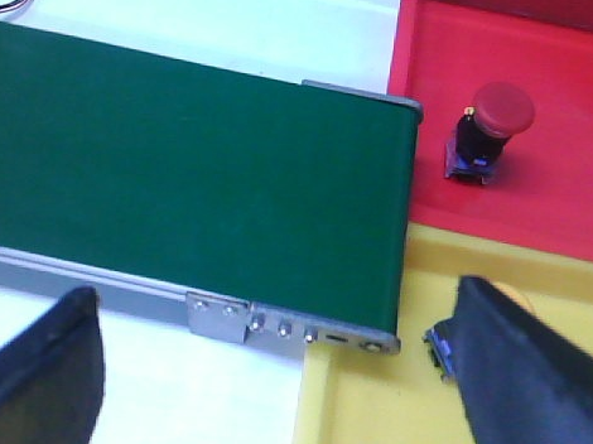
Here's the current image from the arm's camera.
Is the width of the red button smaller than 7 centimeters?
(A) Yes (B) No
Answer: A
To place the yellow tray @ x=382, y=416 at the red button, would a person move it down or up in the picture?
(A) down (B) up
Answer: B
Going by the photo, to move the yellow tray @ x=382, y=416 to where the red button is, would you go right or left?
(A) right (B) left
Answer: A
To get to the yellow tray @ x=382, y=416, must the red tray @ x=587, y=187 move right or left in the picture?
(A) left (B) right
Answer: A
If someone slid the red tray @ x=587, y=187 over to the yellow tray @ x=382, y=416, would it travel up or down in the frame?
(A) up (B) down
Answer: B
